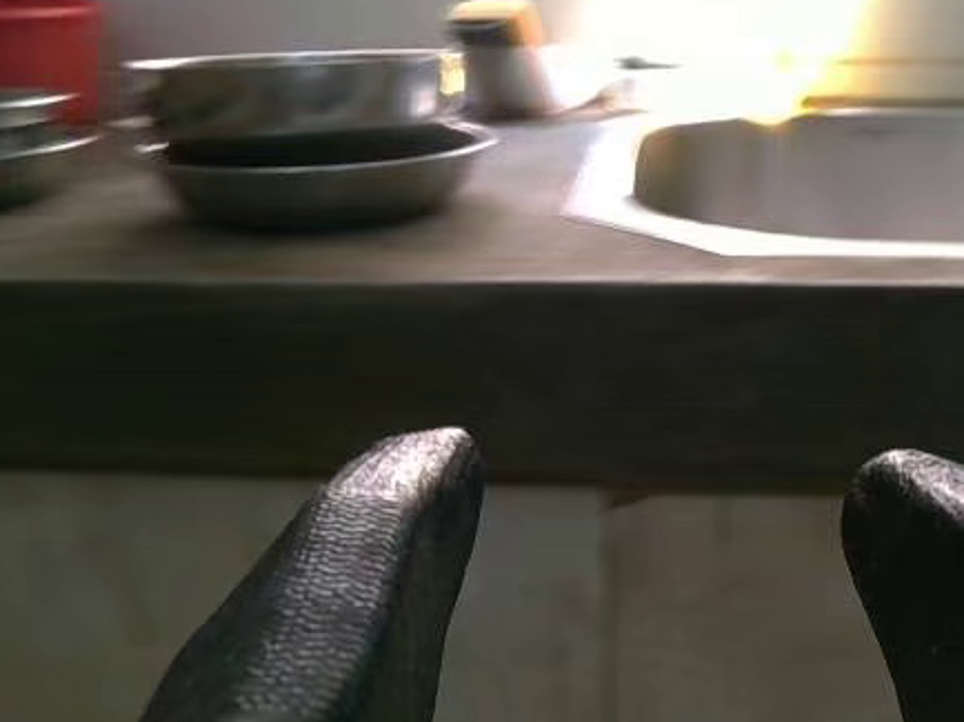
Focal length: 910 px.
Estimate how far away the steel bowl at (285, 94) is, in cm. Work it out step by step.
Actual size ~ 13.2 cm
Endpoints: (138, 101), (451, 87)
Size in the image = sqrt((451 - 138)**2 + (101 - 87)**2) = 313 px
Depth = focal length * actual size / size in the image = 910 * 13.2 / 313 = 38.4 cm
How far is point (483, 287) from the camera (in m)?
0.32
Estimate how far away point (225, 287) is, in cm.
32.5
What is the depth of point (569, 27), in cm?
83.2
